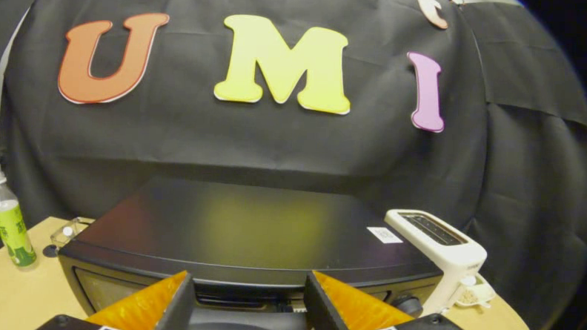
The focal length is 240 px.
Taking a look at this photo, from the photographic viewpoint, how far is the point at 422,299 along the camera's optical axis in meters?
0.17

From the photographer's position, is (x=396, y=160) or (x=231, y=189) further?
(x=396, y=160)

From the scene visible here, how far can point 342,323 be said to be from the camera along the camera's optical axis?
8.1cm

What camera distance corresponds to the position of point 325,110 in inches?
23.17

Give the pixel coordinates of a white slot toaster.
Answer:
[441,248]

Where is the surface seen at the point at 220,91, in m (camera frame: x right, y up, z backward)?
(-0.159, 0.196, -0.515)

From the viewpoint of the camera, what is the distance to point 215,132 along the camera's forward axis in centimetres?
51.2

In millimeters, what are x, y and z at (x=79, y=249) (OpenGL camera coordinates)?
(-145, -64, -108)

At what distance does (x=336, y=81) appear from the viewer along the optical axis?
1.976ft

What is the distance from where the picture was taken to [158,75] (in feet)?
1.54

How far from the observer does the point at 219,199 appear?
0.879 feet

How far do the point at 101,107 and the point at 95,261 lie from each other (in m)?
0.51

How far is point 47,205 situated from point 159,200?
54.1 cm

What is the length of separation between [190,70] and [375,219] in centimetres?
51.7

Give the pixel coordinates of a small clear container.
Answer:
(70, 231)

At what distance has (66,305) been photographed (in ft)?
0.56

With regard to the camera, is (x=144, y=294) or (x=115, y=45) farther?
(x=115, y=45)

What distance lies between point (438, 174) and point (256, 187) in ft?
2.23

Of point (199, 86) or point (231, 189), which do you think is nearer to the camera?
point (231, 189)

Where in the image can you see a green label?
[10,225]
